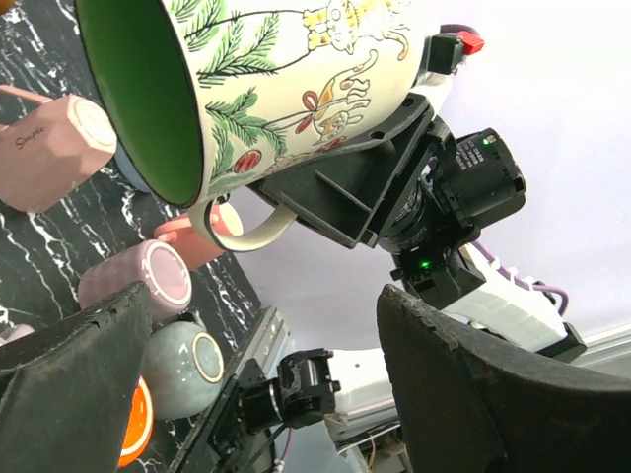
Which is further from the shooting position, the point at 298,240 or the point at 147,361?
the point at 298,240

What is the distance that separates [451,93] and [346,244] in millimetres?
565

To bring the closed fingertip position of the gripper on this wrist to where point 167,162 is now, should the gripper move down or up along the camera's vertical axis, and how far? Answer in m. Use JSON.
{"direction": "up", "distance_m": 0.053}

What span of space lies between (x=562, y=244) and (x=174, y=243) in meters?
0.65

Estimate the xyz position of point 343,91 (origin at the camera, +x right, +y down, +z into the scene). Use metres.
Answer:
(0.010, -0.053, 0.159)

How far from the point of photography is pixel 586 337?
2.673ft

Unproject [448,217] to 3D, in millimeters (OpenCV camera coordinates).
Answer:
(104, -15, 353)

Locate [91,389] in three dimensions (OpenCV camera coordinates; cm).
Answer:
(-5.2, 3.6, 9.4)

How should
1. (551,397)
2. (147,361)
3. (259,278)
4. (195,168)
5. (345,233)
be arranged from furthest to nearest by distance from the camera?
(259,278)
(147,361)
(345,233)
(195,168)
(551,397)

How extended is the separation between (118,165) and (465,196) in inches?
18.43

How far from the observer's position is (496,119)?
731mm

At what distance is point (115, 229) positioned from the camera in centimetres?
51.8

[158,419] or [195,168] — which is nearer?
[195,168]

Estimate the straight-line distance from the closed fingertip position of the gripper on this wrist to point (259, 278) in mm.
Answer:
715

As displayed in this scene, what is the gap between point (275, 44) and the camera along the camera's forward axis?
0.13 metres

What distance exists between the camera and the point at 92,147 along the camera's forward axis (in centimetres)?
36.5

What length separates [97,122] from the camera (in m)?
0.38

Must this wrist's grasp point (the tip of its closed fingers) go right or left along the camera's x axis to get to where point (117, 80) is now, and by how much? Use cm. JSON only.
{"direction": "left", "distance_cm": 6.9}

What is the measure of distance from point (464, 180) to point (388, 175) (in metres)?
0.10

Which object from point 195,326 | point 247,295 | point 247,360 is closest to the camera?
point 195,326

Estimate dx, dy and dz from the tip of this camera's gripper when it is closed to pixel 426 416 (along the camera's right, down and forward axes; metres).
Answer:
(0.045, 0.025, -0.042)

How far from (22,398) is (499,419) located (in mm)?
80

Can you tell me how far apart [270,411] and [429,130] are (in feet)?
1.47

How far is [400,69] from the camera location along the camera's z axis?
0.576ft

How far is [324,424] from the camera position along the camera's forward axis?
876 mm

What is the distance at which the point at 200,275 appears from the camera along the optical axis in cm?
66.6

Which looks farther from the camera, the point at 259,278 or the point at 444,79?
the point at 259,278
